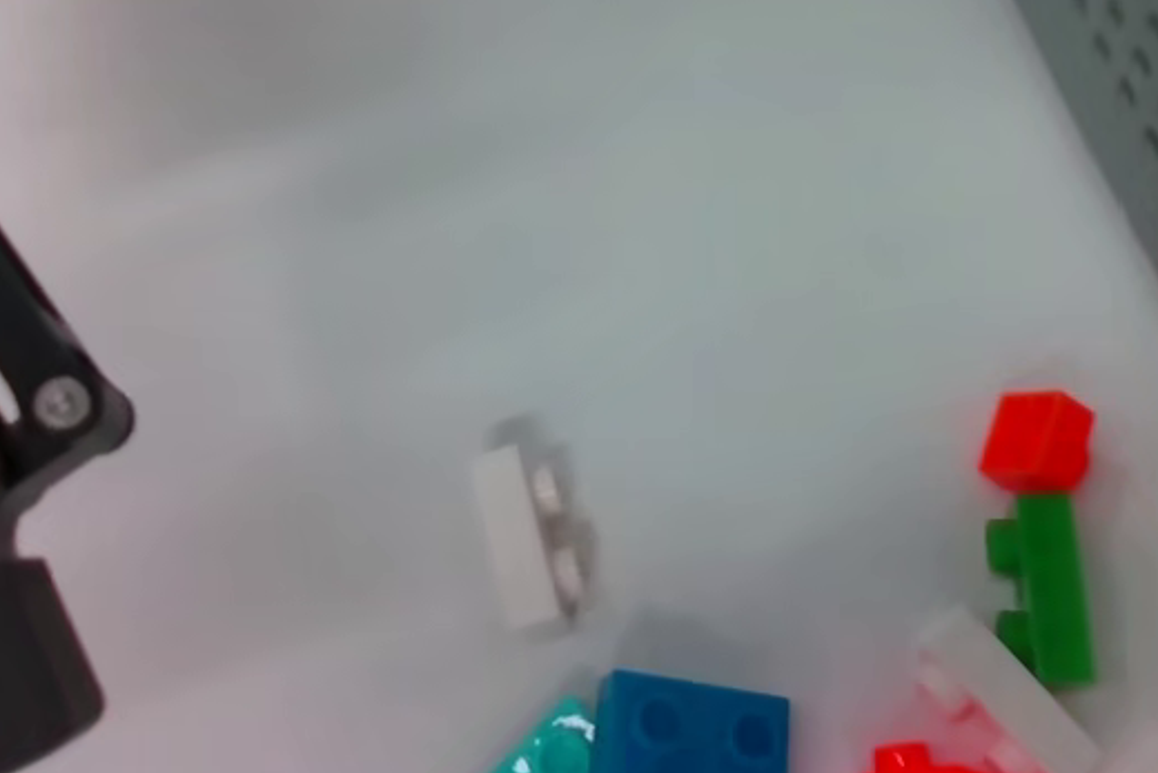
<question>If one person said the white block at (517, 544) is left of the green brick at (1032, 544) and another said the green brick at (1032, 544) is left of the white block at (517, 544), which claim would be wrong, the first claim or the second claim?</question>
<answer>The second claim</answer>
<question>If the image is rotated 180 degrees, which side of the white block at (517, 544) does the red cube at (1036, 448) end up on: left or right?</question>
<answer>Left</answer>
